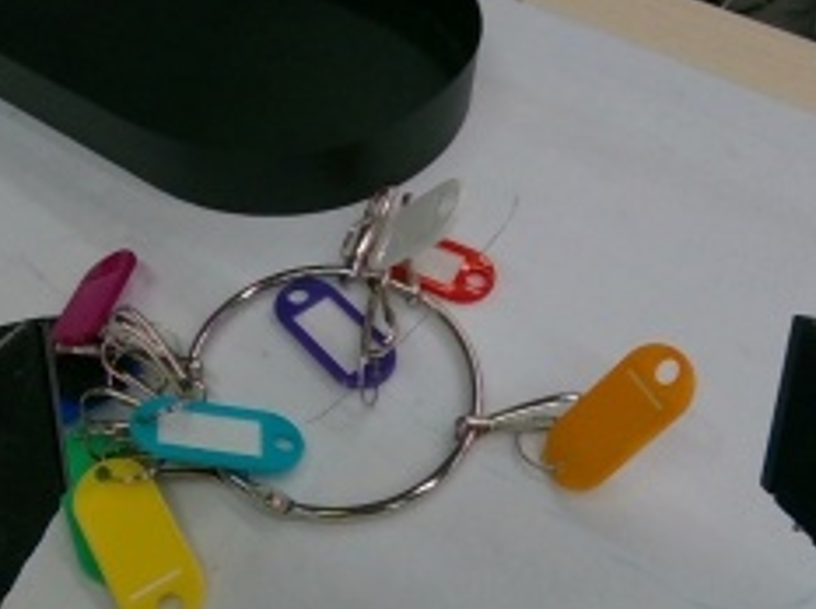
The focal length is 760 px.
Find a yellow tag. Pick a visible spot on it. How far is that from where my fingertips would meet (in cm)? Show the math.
Where the fingertips would meet: at (392, 361), depth ≈ 11.2 cm
Yellow tag: at (138, 551), depth ≈ 19.3 cm
Forward = object depth - fingertip depth = 19.3 - 11.2 = 8.1 cm
Right of the fingertips ≈ -5.8 cm
Down from the fingertips ≈ 5.3 cm
Straight-line distance = √(forward² + right² + down²) = √(8.1² + (-5.8)² + 5.3²) = 11.3 cm
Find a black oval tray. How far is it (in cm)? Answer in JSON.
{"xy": [190, 43], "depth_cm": 33.3}
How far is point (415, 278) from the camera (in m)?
0.246
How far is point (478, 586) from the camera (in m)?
0.194
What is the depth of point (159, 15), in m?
0.347
